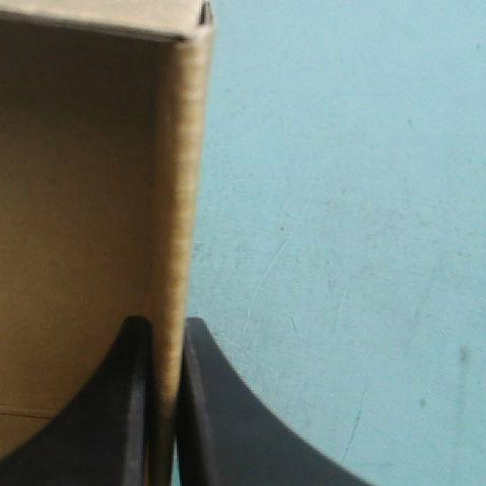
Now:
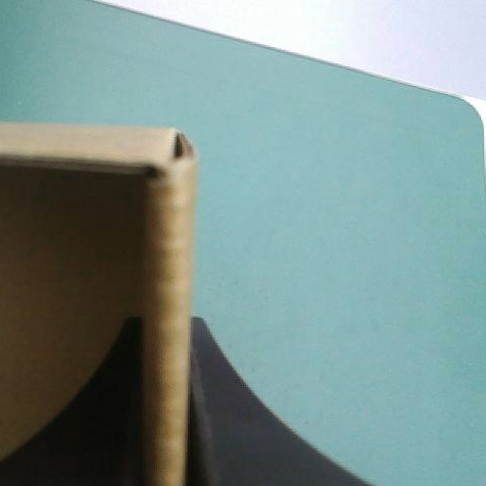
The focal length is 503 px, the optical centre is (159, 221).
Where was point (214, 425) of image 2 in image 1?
on the gripper
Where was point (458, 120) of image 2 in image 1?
out of view
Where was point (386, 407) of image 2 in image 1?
out of view
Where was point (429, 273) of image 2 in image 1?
out of view
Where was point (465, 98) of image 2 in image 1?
out of view
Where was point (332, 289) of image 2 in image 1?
out of view
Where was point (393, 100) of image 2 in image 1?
out of view
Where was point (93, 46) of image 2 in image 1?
out of view
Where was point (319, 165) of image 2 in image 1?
out of view
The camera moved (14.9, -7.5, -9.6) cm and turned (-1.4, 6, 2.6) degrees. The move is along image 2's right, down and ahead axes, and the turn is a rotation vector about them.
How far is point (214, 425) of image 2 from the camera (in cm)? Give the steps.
Match in image 1: it moves with the camera, so can't triangulate
Depth by eye: about 7.6 cm
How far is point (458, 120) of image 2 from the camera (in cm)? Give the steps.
Match in image 1: out of view, so can't triangulate
Depth by eye: about 53.8 cm
